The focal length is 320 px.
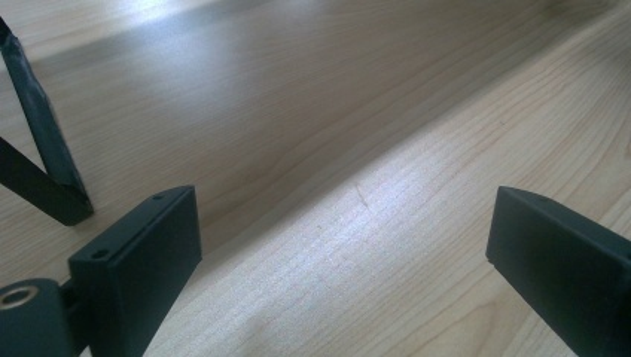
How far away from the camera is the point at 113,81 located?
0.763 feet

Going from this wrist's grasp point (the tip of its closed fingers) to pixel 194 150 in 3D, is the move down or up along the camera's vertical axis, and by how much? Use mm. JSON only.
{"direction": "up", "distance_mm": 24}

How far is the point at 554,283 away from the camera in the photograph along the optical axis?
0.071 m

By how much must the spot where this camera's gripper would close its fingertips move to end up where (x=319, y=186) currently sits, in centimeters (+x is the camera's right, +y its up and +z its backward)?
(-0.8, 0.3, -6.4)

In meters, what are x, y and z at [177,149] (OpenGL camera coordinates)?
(-0.083, 0.018, -0.194)

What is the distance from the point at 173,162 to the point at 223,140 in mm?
32

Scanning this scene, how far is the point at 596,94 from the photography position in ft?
0.727

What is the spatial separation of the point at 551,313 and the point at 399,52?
0.221 metres

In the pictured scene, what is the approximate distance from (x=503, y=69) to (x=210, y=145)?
0.217 meters

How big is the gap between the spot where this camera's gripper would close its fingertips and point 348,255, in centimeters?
5.0

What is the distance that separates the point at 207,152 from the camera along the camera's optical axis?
7.57 inches

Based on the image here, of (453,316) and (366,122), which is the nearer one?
(453,316)

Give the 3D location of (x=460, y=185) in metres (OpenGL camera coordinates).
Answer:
(0.080, -0.003, -0.177)

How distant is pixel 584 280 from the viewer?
0.208 ft

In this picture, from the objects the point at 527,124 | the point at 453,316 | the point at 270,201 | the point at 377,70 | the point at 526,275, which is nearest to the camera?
the point at 526,275

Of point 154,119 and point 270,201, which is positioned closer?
point 270,201

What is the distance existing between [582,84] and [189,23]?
1.020 ft

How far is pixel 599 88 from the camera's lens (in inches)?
8.86

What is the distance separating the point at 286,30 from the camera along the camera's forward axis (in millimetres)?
271

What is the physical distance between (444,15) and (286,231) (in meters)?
0.248

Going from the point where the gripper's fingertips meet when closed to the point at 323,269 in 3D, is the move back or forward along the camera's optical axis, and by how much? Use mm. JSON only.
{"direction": "forward", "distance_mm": 36}

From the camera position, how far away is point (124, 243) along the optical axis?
0.208 feet

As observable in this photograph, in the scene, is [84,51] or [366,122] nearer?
[366,122]

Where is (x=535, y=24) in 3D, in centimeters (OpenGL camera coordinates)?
(18.9, 13.3, -27.5)

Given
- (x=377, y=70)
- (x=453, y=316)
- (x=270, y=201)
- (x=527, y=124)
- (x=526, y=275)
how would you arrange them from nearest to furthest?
(x=526, y=275)
(x=453, y=316)
(x=270, y=201)
(x=527, y=124)
(x=377, y=70)

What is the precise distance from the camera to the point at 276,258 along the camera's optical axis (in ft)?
0.503

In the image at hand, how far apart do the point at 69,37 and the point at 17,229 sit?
0.183m
